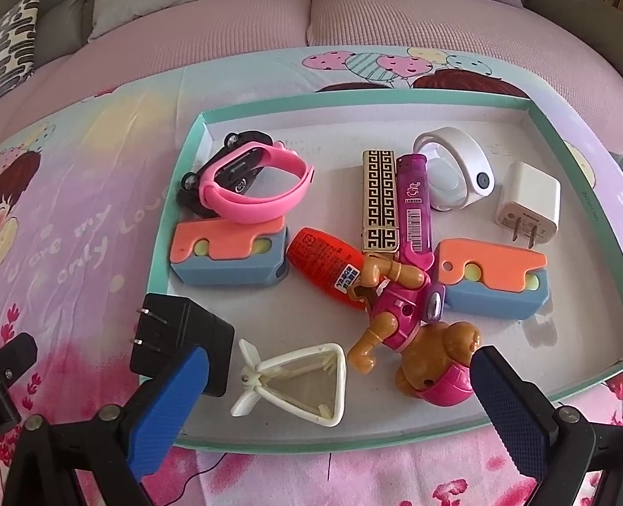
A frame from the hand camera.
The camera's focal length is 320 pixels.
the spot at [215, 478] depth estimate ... 0.129 metres
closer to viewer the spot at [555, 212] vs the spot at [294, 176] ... The spot at [555, 212]
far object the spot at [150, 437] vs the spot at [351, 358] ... The spot at [351, 358]
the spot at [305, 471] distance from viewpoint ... 0.129 metres
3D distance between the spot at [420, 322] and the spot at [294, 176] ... 0.136 metres
